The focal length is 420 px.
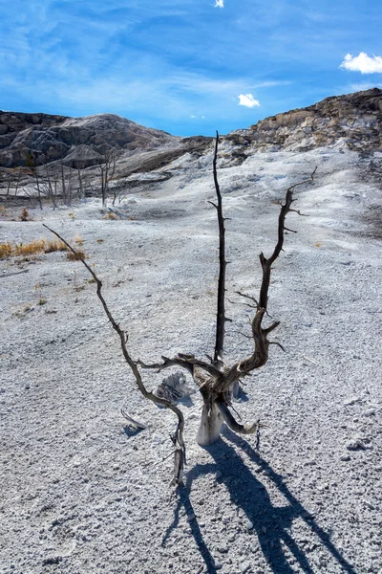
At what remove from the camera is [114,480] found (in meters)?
3.53

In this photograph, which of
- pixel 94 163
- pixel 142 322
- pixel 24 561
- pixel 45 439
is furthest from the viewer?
pixel 94 163

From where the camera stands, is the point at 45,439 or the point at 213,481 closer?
the point at 213,481

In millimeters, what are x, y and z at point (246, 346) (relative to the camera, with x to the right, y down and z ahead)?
(759, 810, 5746)

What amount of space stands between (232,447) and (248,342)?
2.34 metres

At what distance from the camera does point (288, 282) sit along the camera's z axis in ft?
27.0

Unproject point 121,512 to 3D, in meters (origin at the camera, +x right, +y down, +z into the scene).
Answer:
(-0.52, 1.70, 3.20)

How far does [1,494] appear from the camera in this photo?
142 inches

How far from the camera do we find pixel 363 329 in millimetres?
6262

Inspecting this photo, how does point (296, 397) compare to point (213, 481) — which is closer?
point (213, 481)

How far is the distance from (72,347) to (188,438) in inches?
118

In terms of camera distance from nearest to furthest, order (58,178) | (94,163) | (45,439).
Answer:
(45,439) → (58,178) → (94,163)

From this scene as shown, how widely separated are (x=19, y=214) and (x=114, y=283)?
50.9 feet

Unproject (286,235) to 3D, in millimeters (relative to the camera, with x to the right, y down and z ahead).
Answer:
(3092, -1646, 13633)

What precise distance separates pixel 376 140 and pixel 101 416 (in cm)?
2945

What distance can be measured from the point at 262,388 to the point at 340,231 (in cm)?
1130

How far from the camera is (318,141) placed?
29.8 m

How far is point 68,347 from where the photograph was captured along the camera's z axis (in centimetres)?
628

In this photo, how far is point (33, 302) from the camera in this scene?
8234mm

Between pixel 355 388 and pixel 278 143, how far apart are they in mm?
31034

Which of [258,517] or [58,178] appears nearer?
[258,517]

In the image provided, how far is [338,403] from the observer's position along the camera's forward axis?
431cm

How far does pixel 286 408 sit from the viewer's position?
166 inches
